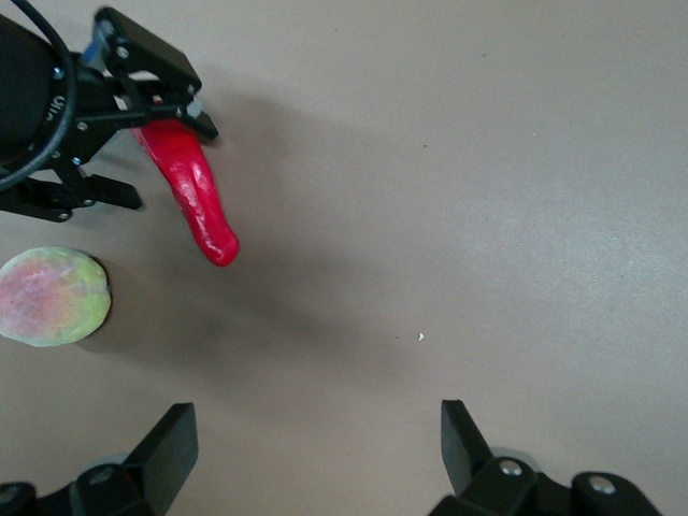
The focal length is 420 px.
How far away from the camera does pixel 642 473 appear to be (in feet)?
0.933

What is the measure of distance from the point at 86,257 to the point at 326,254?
19.3 centimetres

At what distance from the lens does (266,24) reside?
327mm

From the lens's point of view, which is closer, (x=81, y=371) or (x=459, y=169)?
(x=459, y=169)

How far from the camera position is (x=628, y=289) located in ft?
0.936

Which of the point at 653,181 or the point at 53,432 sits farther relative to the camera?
the point at 53,432

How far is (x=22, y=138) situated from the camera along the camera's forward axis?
0.215m

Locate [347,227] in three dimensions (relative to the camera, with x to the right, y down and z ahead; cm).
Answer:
(0.1, -2.5, 31.7)

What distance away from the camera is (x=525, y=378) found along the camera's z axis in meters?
0.297

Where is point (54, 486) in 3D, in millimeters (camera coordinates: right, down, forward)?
(-255, 198, 360)

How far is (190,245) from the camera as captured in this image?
0.338 m

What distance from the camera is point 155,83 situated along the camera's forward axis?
263mm

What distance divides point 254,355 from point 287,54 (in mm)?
239

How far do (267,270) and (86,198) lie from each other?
13.2cm

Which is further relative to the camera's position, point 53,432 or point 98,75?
point 53,432

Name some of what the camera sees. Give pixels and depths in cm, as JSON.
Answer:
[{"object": "pepper", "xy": [197, 195], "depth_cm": 30.5}, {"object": "peach-like fruit", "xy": [52, 297], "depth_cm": 29.6}]

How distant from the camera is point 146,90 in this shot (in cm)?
25.8

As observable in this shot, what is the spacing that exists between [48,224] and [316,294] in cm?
24.7
